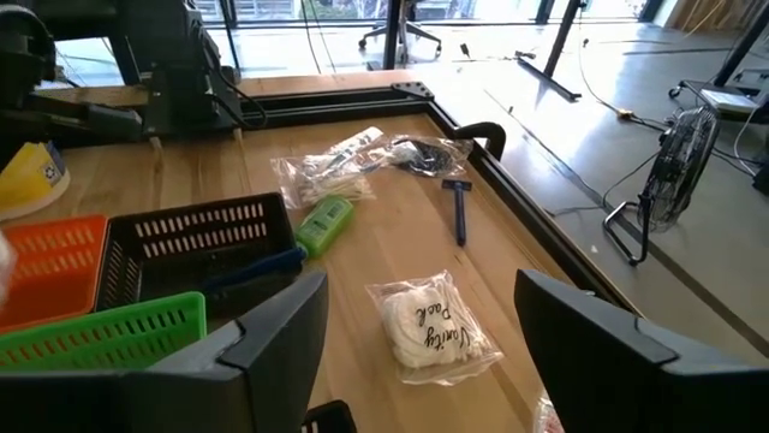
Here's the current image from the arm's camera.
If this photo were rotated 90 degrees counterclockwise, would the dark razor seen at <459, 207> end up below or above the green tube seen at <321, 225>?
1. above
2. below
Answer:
1. above
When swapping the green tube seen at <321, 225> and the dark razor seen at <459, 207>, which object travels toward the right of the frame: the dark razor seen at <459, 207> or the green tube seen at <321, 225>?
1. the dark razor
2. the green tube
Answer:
2. the green tube
